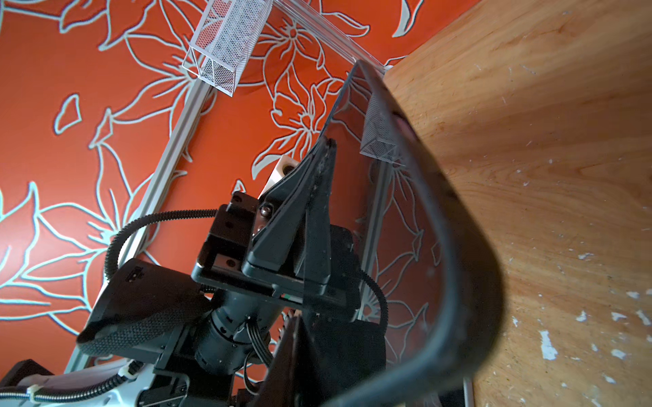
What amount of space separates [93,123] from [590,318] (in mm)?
793

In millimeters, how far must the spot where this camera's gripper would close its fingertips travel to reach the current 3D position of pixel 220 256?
83

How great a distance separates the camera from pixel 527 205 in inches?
9.14

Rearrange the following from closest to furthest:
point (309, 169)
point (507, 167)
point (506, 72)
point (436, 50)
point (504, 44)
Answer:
point (309, 169) → point (507, 167) → point (506, 72) → point (504, 44) → point (436, 50)

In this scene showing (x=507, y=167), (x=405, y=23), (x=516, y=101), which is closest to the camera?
(x=507, y=167)

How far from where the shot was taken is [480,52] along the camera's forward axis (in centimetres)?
37.1

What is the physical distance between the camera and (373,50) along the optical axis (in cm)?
66.9

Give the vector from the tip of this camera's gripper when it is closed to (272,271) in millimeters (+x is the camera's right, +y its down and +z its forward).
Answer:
(-27, -8, 45)

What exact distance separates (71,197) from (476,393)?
2.431 ft

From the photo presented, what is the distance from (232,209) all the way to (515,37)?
0.434 m

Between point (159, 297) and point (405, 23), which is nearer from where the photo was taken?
point (159, 297)

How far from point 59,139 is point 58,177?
0.075 meters

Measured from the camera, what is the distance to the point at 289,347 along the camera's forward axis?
0.244 feet

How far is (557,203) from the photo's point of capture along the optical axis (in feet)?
0.696

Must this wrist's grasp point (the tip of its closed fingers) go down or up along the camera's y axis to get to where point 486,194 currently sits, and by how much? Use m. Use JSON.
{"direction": "up", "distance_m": 0.053}

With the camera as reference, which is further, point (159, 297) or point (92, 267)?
point (92, 267)

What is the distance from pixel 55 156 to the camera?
0.471m

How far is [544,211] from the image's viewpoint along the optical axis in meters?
0.218

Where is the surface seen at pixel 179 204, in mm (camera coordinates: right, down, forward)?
(-340, 17, 557)

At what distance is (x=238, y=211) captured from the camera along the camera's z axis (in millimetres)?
171

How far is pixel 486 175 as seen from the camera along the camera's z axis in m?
0.282

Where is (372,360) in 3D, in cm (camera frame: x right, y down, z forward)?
(1.6, 4.6, 6.8)

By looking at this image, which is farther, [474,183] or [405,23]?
[405,23]

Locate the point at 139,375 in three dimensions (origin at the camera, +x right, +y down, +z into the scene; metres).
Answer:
(-0.161, 0.151, 0.205)

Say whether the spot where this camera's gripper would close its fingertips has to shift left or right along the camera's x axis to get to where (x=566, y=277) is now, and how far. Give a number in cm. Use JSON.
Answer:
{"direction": "right", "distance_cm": 20.6}

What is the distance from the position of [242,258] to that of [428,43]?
2.020 ft

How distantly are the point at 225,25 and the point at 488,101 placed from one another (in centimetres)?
53.7
